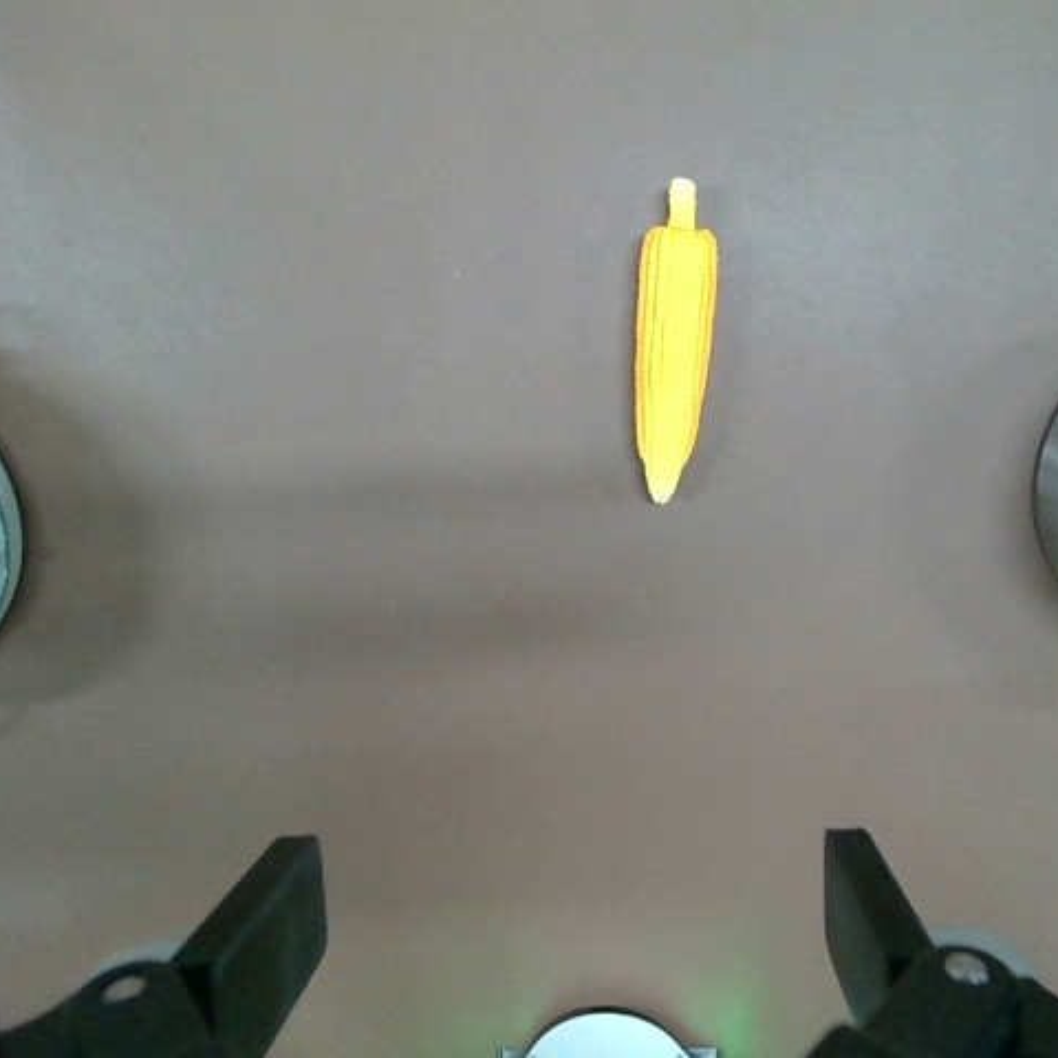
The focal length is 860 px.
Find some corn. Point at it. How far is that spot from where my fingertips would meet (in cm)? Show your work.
Where the fingertips would meet: pixel (577, 843), depth ≈ 16.4 cm
Corn: pixel (675, 265), depth ≈ 53.4 cm
Ahead = object depth − fingertip depth = 53.4 − 16.4 = 37.0 cm
Right of the fingertips ≈ 3.7 cm
Down from the fingertips ≈ -22.7 cm
Total distance = √(ahead² + right² + down²) = √(37.0² + 3.7² + (-22.7)²) = 43.6 cm
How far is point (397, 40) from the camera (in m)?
0.547
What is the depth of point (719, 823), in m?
0.665
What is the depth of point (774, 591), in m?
0.623
